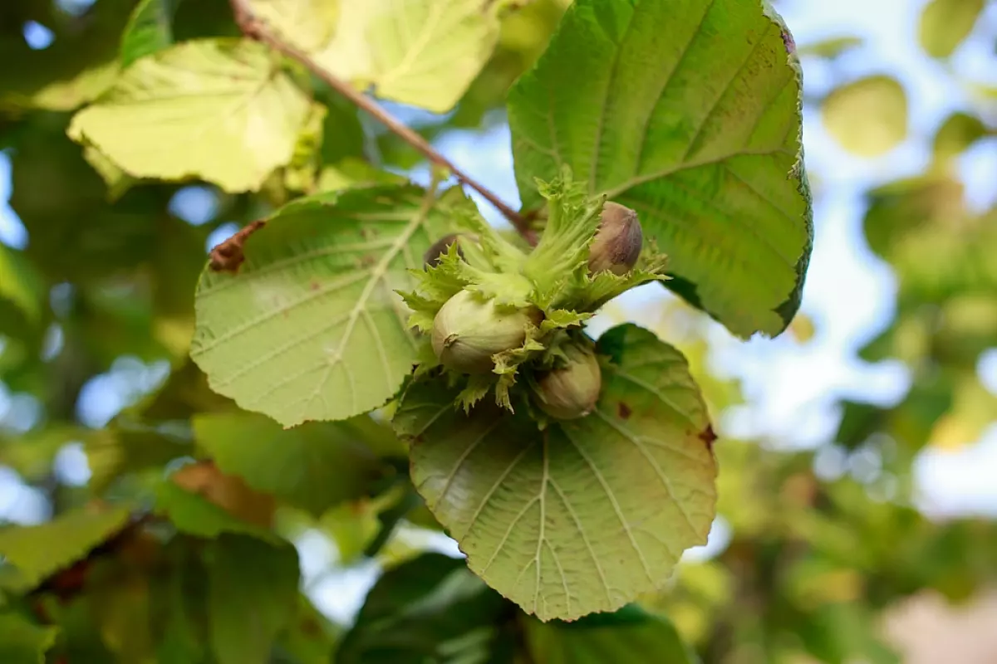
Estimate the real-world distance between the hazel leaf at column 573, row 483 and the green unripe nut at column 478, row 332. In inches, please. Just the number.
1.8
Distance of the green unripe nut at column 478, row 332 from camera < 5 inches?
no
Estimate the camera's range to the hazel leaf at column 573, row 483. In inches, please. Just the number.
10.4
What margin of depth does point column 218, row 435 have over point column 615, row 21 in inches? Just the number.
2.8
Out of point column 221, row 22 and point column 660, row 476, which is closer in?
point column 660, row 476
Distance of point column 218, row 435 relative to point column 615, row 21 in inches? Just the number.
5.7
